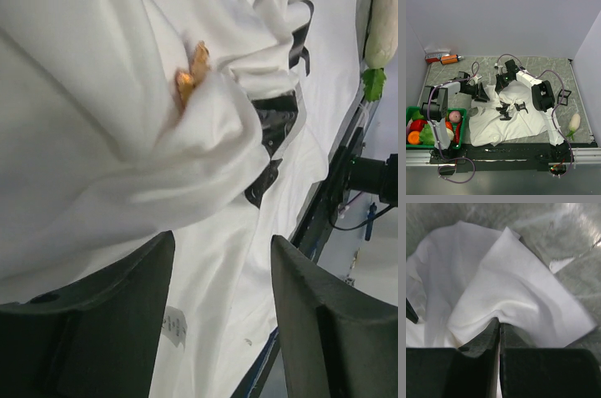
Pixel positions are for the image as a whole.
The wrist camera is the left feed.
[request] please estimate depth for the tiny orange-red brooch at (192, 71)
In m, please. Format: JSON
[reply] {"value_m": 0.174}
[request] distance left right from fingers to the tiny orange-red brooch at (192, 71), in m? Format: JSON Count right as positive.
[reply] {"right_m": -0.018}
